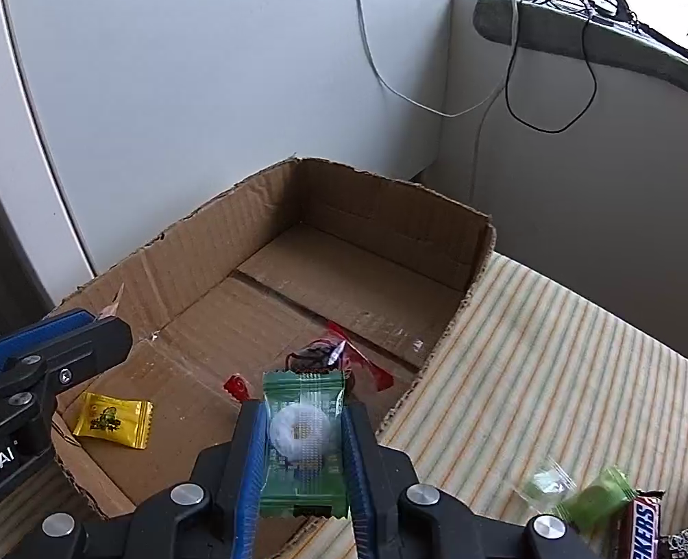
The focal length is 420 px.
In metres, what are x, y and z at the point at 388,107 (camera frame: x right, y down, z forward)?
(0.063, -0.232, 0.535)

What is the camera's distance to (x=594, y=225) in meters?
0.604

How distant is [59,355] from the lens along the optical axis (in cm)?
11.3

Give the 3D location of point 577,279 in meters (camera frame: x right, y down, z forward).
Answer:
(0.416, -0.007, 0.669)

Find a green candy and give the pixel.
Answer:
(601, 490)

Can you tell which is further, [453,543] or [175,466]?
[175,466]

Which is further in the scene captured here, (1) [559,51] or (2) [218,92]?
(1) [559,51]

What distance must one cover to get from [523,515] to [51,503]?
0.254 m

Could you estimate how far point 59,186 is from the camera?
224 mm

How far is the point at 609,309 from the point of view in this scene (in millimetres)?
649

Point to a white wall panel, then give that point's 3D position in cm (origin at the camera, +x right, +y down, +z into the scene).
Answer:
(193, 46), at (-10.6, -17.5, 26.5)

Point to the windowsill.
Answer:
(603, 38)

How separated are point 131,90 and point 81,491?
24.6 cm

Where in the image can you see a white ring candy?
[303, 443]

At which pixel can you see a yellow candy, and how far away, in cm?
(114, 419), 19.6 cm

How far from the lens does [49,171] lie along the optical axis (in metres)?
0.210

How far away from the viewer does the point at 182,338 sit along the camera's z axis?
0.256m

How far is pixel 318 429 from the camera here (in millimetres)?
110

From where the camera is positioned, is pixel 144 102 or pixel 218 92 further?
pixel 218 92

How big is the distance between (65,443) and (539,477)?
0.243 m

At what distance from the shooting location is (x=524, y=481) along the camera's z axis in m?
0.195

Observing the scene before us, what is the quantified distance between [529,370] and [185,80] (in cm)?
31.4

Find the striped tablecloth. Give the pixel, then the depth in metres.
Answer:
[569,367], 0.252 metres
